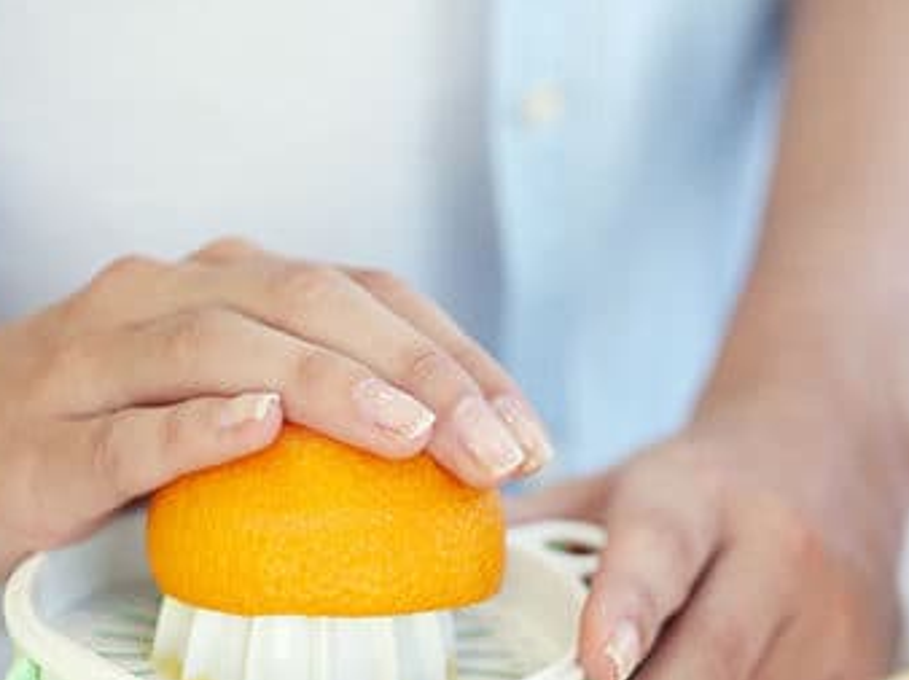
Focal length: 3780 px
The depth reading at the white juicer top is 0.824 m.
